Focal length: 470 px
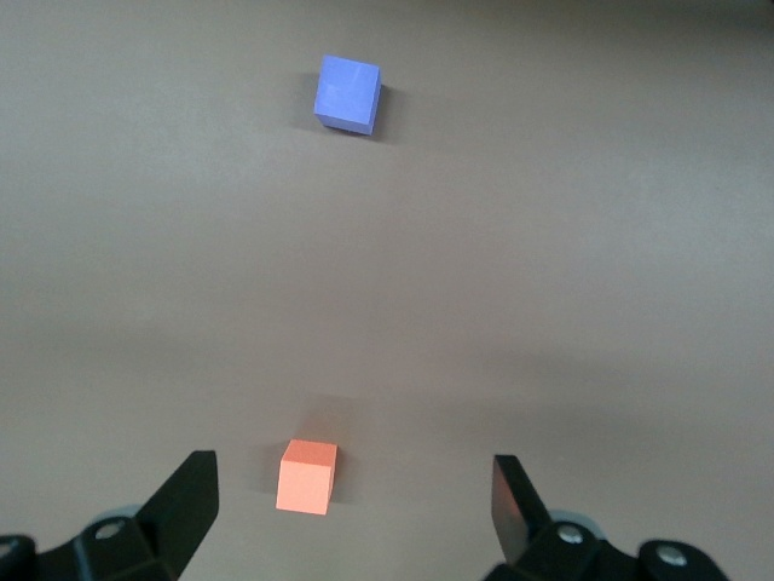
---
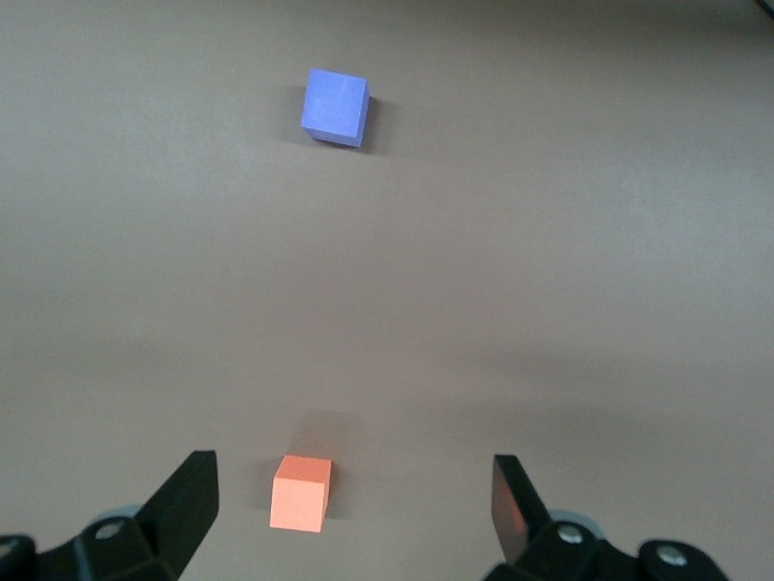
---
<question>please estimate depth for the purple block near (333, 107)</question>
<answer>48.8 centimetres</answer>
